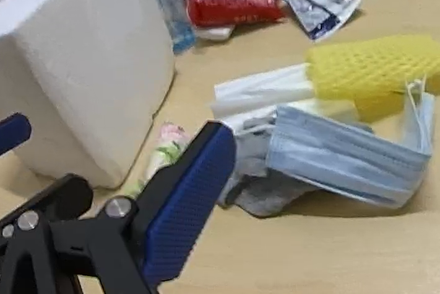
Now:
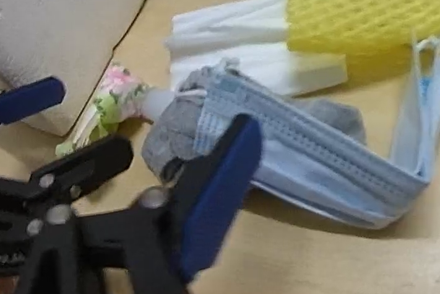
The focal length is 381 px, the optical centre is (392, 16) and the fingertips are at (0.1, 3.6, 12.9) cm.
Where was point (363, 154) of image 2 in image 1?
[388, 144]
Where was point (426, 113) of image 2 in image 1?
[421, 124]
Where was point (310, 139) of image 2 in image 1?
[351, 142]
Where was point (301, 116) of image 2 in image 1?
[343, 127]
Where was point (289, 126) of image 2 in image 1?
[335, 136]
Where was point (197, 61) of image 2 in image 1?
[240, 117]
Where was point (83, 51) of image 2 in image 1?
[134, 116]
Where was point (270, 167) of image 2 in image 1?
[325, 168]
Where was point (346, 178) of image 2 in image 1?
[377, 167]
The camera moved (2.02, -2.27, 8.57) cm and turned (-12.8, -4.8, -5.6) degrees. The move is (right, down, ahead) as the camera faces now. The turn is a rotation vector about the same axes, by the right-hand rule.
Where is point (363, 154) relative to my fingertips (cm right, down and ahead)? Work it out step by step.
Match in image 1: (388, 144)
Lens distortion: small
Without the rotation = (388, 144) rotated by (12.8, 4.8, 5.6) degrees = (412, 55)
Parallax in y = 55 - 154 = -99 px
Pixels from centre = 55 - 16 = 39 px
Depth = (focal length * move down - pixels from centre * move ahead) / parallax = (381 * (-2.27) - 39 * 8.57) / (-99) = (-864.87 - 334.23) / (-99) = -1199.1 / (-99) = 12.1 cm
Right of the camera ≈ -1.0 cm
Down from the camera ≈ 4.6 cm
Offset = (right, down, depth) - fingertips = (-1.0, 4.6, 12.1) - (0.1, 3.6, 12.9) = (-1.1, 1.0, -0.8) cm
Is that point where the fingertips would close? yes
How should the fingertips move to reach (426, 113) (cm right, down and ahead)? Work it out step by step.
Match in image 1: (421, 124)
Lens distortion: small
Without the rotation = (421, 124) rotated by (12.8, 4.8, 5.6) degrees = (445, 41)
Parallax in y = 41 - 113 = -72 px
Pixels from centre = 41 - 16 = 25 px
Depth = (focal length * move down - pixels from centre * move ahead) / parallax = (381 * (-2.27) - 25 * 8.57) / (-72) = (-864.87 - 214.25) / (-72) = -1079.12 / (-72) = 15.0 cm
Right of the camera = (x - centre x) * depth / focal length = (426 - 392) * 15.0 / 381 = 1.3 cm
Down from the camera = (y - centre y) * depth / focal length = (113 - 16) * 15.0 / 381 = 3.8 cm
Offset = (right, down, depth) - fingertips = (1.3, 3.8, 15.0) - (0.1, 3.6, 12.9) = (1.2, 0.2, 2.1) cm
Is that point where the fingertips would close? no
